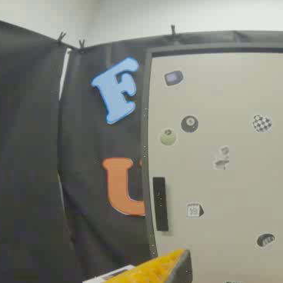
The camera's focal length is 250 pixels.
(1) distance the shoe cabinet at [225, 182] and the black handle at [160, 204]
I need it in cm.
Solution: 15.9
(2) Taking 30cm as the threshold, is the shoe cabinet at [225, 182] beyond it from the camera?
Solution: Yes
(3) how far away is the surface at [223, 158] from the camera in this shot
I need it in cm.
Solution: 53.2
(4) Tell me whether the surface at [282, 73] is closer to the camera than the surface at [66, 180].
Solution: Yes
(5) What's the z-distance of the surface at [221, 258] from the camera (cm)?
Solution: 50.1
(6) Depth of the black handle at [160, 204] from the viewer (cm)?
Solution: 56.4
